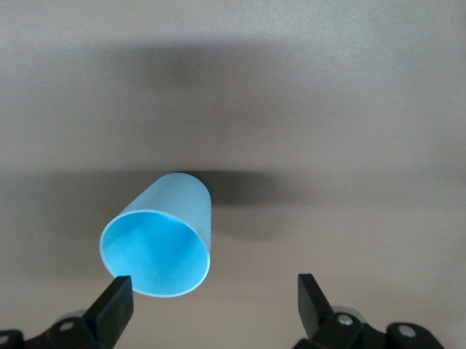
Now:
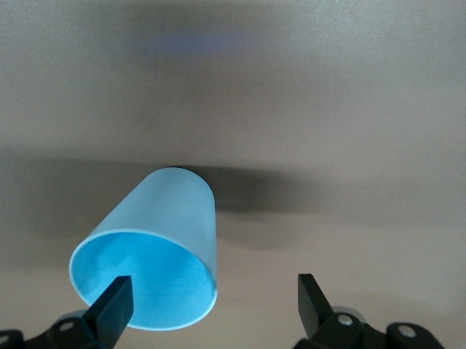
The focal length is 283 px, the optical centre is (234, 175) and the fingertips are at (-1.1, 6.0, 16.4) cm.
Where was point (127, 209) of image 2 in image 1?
[142, 199]
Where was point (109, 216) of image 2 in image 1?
[128, 206]
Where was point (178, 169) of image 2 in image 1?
[182, 173]
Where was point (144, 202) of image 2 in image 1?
[154, 195]
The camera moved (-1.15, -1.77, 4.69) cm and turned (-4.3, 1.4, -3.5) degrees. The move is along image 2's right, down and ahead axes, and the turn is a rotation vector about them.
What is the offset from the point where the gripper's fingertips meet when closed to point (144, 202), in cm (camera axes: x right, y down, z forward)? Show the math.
Match in image 1: (154, 195)
Lens distortion: small
With the camera's turn undone = (154, 195) rotated by (4.3, -1.4, 3.5) degrees = (146, 169)
Disparity in y = 169 − 202 = -33 px
Pixels from centre = 169 − 175 = -6 px
Depth = (focal length × move down − pixels from centre × move ahead) ÷ disparity = (283 × (-1.77) − (-6) × 4.69) ÷ (-33) = (-500.91 − (-28.14)) ÷ (-33) = -472.77 ÷ (-33) = 14.3 cm
Right of the camera = (x − centre x) × depth ÷ focal length = (144 − 234) × 14.3 ÷ 283 = -4.5 cm
Down from the camera = (y − centre y) × depth ÷ focal length = (202 − 175) × 14.3 ÷ 283 = 1.4 cm
From the fingertips = (right, down, depth) − fingertips = (-4.5, 1.4, 14.3) − (-1.1, 6.0, 16.4) = (-3.4, -4.6, -2.1) cm
Would the fingertips close on that exact spot? no
